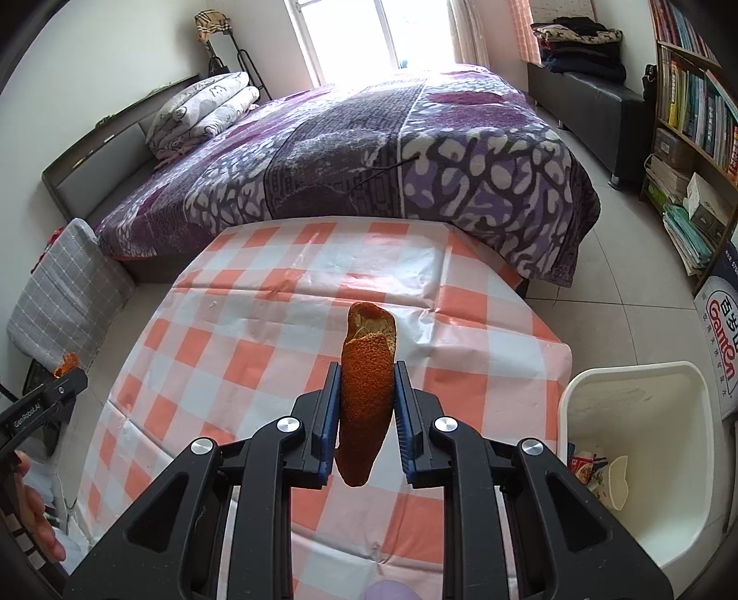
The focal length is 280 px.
In this photo, of pixel column 238, row 100 and pixel column 181, row 349, the more distant one is pixel column 238, row 100.
Of pixel column 280, row 213 and pixel column 344, row 65, the camera is farther from pixel column 344, row 65.
Comparing how far pixel column 421, row 235 and pixel column 331, row 139 are from the camera, the nearer is pixel column 421, row 235.
By my estimate, pixel column 339, row 137 is 46 cm from the camera.
The segment joining pixel column 421, row 235 and pixel column 280, row 213 has a length of 29 cm.
